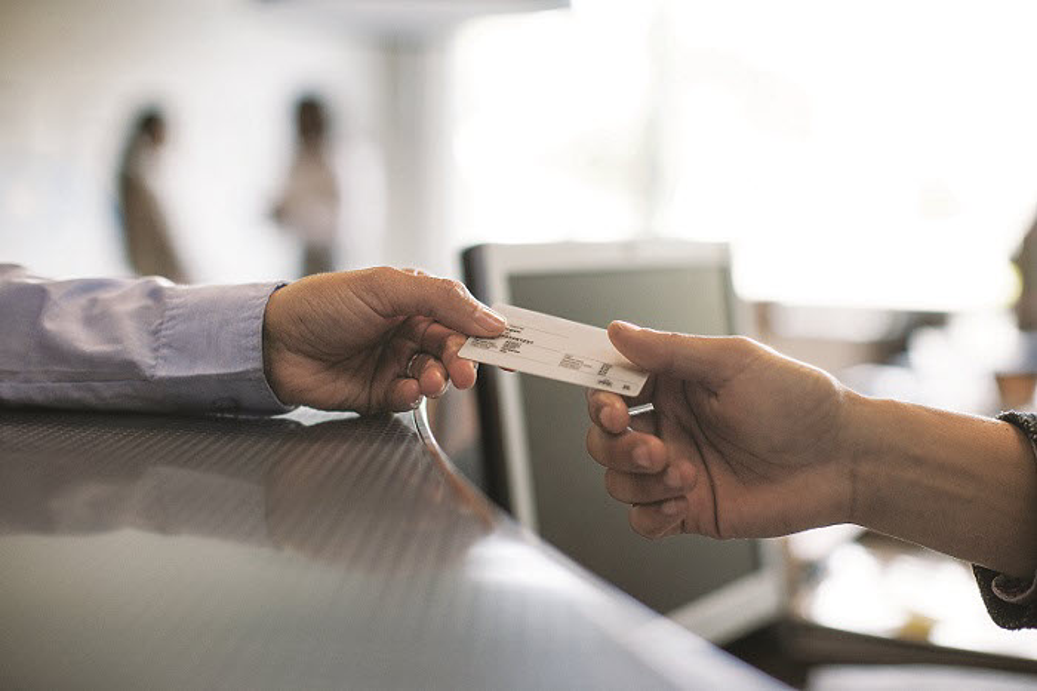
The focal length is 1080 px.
- closer to camera: the spot at <569, 280> or the spot at <636, 349>? Answer in a sentence.
- In this photo, of the spot at <569, 280> and the spot at <636, 349>, the one closer to the camera is the spot at <636, 349>.
- Where along the depth axis is the white card at <557, 352>, counting from the camera? Report lengths in cm. Tell me briefly.
- The white card at <557, 352> sits 49.7 cm from the camera.
- Estimate the distance that separates the white card at <557, 352> and the spot at <48, 395>. Report lengths in cm. Answer in a sentence.
- The estimated distance from the spot at <48, 395> to the white card at <557, 352> is 24.7 cm.
- Judging from the image, how far is the spot at <523, 294> from the spot at <569, 280>? Report lengths in cm. Answer in a sentence.
- In the real scene, the spot at <523, 294> and the spot at <569, 280> are separated by 4.2 cm, point to point.
- Tell me the distance from the camera to the spot at <48, 395>. Report lengths in cm. Answer in a sentence.
- Looking through the camera, the spot at <48, 395> is about 52.1 cm away.
- From the camera, how far is the spot at <523, 294>? Report lengths in cm. Answer in a sentence.
- The distance between the lens and the spot at <523, 294> is 63.7 cm.
